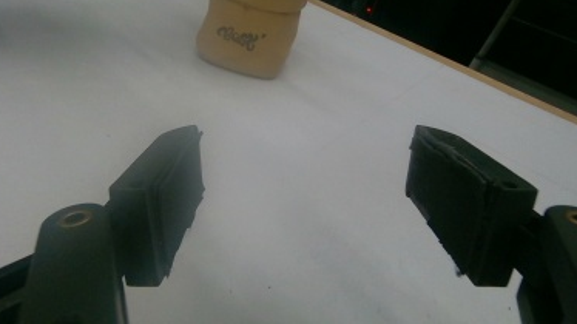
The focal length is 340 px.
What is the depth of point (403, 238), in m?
0.182
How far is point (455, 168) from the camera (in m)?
0.078
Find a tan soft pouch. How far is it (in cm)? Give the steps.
Position in the image: (249, 31)
Opposite edges: (209, 4), (296, 32)
Apparent span = √((296 − 209)² + (32 − 4)²) = 91 px
True span ≈ 7.2 cm
Distance from the camera = focal length × true span ÷ apparent span = 340 × 7.2 ÷ 91 = 26.9 cm
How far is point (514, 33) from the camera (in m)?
1.378
